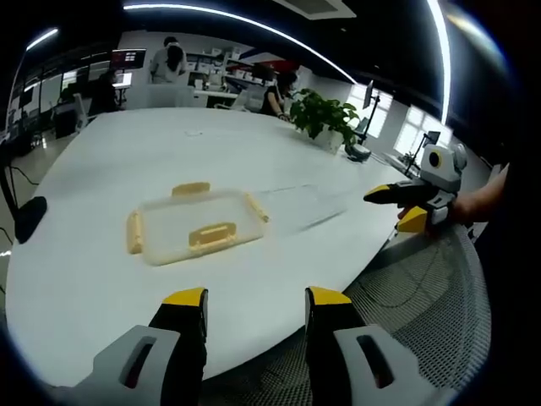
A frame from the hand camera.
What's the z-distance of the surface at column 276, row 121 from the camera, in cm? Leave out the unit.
116.7

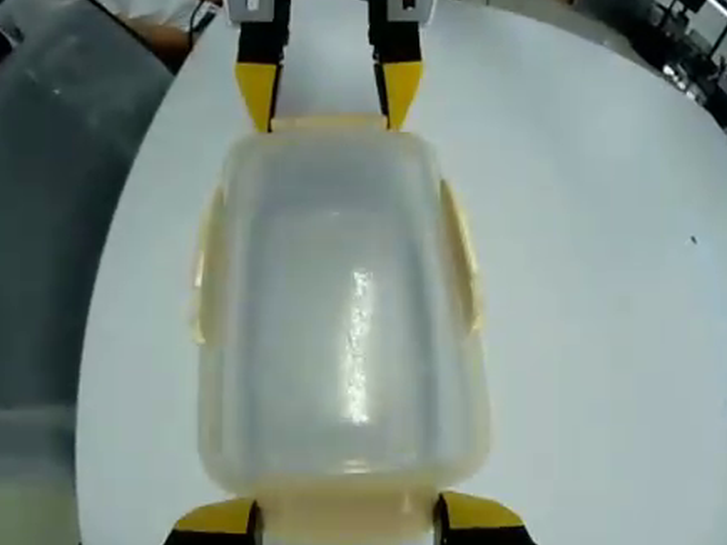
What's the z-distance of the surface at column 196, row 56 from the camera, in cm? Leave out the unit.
35.3

